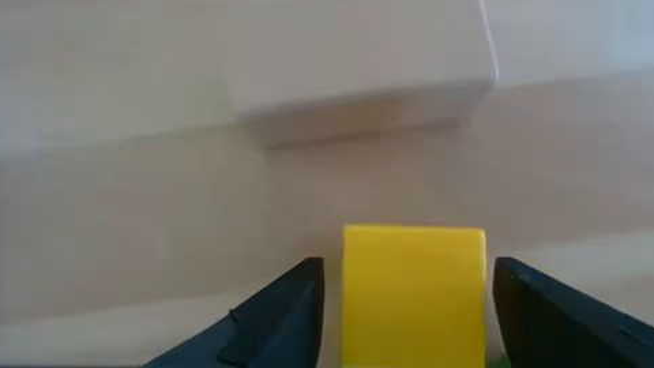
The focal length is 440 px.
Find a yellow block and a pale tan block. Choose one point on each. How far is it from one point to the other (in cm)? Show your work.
Yellow block: pixel (413, 297), depth: about 9.4 cm
Pale tan block: pixel (359, 70), depth: about 10.1 cm
Gap in the image plane: about 5.2 cm
Depth gap = 10.1 - 9.4 = 0.7 cm
Total distance = sqrt(gap in the image plane^2 + depth gap^2) = sqrt(5.2^2 + 0.7^2) = 5.2 cm
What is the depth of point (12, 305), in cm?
11.1
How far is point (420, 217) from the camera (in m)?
0.122
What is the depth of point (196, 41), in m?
0.124
